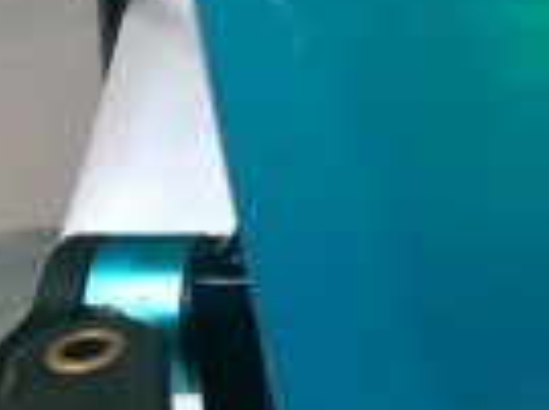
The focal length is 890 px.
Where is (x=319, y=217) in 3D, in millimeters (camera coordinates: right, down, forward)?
(3, 1, 55)

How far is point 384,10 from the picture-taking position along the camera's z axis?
44mm

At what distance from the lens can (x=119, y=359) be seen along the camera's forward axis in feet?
0.25

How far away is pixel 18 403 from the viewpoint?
0.229 ft

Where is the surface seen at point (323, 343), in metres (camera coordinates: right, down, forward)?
(0.004, 0.010, 0.063)

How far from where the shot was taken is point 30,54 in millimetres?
1503

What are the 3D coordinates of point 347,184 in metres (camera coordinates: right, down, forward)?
(0.004, -0.001, 0.052)

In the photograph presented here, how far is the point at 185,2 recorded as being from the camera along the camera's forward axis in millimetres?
348

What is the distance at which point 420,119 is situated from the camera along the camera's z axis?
1.85 inches

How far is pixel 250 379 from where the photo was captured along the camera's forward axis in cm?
8.7

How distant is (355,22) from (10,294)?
0.36 metres

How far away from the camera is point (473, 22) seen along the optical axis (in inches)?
1.68

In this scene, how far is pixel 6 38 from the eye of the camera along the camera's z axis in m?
1.54
